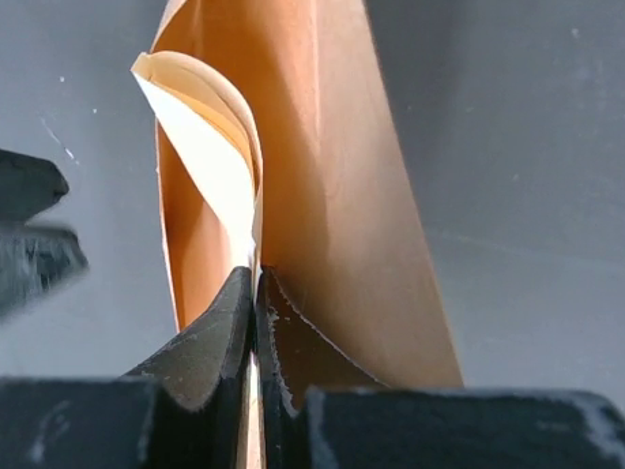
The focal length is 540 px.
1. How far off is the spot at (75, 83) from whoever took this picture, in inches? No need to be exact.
9 in.
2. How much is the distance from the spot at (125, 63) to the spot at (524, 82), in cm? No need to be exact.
15 cm.
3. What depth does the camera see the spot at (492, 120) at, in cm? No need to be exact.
17 cm.
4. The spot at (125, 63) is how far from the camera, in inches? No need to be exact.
8 in.
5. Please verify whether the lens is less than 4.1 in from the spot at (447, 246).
No.
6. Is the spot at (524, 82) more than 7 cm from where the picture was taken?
Yes.
